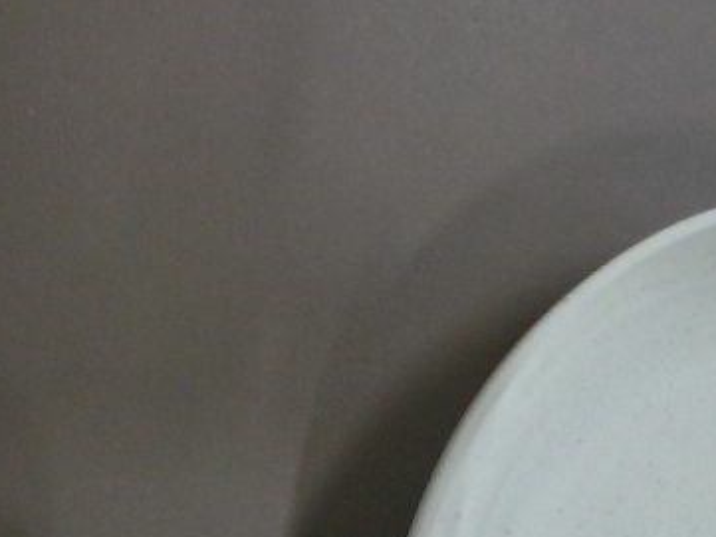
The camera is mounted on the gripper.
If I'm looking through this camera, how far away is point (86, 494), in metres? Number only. 0.171
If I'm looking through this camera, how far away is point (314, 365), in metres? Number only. 0.186
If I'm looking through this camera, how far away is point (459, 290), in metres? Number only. 0.197
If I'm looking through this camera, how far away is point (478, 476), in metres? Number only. 0.181
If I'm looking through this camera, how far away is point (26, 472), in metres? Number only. 0.167
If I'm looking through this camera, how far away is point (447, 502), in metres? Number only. 0.168
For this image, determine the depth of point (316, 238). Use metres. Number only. 0.186
